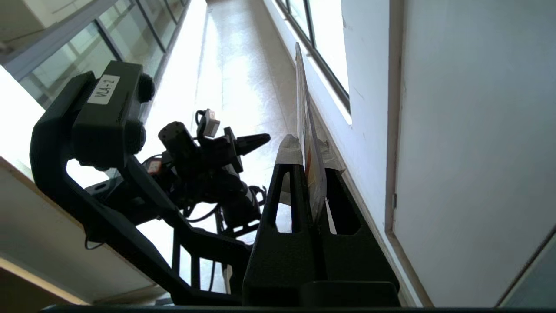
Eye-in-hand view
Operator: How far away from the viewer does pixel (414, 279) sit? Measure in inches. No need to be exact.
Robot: 47 in
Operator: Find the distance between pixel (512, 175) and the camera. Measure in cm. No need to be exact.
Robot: 50 cm
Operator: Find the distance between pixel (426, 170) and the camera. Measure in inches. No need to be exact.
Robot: 32 in
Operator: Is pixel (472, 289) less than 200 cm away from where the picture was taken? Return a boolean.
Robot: true
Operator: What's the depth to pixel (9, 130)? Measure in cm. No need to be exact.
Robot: 94 cm
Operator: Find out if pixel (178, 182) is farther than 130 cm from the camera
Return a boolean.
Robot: false
